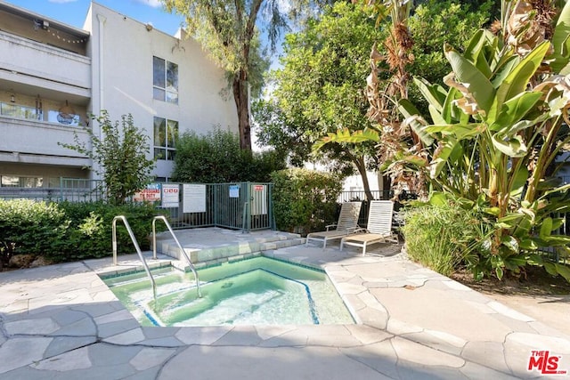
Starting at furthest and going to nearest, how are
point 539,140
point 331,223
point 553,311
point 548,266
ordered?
point 331,223
point 539,140
point 548,266
point 553,311

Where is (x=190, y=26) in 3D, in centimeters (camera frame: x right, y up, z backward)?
(-412, 711, -1195)

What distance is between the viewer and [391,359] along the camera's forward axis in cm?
249

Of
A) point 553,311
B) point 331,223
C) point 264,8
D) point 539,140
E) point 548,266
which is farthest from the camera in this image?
point 264,8

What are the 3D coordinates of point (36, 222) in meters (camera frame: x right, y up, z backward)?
(-5.17, -0.67, -5.71)

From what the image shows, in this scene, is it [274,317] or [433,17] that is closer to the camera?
[274,317]

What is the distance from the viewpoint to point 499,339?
2822 millimetres

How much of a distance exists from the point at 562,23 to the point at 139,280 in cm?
842

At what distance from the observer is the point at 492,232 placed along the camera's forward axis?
455 centimetres

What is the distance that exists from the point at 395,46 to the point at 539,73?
2.52 meters

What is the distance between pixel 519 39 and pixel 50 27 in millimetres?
16219

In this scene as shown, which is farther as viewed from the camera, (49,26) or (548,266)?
(49,26)

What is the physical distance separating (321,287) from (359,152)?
5.35 m

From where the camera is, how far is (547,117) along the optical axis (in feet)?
12.6

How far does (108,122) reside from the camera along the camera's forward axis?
26.0 ft

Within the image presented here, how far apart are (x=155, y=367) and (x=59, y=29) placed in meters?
15.6

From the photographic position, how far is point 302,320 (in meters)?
3.86

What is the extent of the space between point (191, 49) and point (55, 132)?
7772 mm

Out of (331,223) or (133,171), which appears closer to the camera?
(133,171)

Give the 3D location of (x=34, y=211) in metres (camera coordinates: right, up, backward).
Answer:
(-5.33, -0.45, -5.85)

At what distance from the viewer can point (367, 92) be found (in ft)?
20.4

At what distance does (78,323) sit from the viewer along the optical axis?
319 centimetres

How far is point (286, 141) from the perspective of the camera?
37.4 ft
